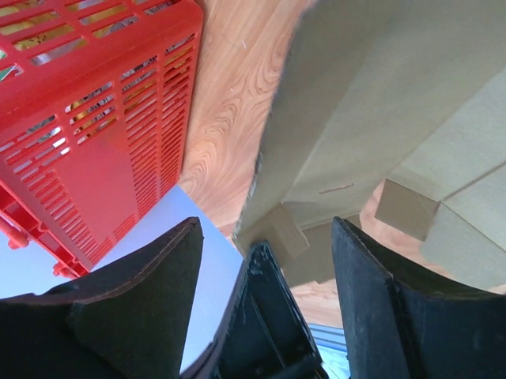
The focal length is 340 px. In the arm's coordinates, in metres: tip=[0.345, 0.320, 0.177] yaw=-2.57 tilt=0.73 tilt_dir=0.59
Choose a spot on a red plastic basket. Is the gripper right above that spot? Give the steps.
Red plastic basket: at (59, 137)
Where the gripper would land: (418, 73)
Error right in the image: about -0.186 m
Error up in the image: about -0.043 m
Image right, in the arm's axes = (cos(yaw), sin(yaw)) = (cos(-2.57), sin(-2.57)) = (-0.841, -0.541)
Image up, in the arm's axes = (-sin(yaw), cos(yaw)) = (0.541, -0.841)
Move = error right * image right + error up * image up = -0.186 * (-0.841, -0.541) + (-0.043) * (0.541, -0.841) = (0.133, 0.137) m
New position = tip + move = (0.345, 0.320) + (0.133, 0.137) = (0.478, 0.457) m
Distance to move = sqrt(0.133^2 + 0.137^2) = 0.191 m
Lined up (within 0.02 m)? 0.191 >= 0.02, so no
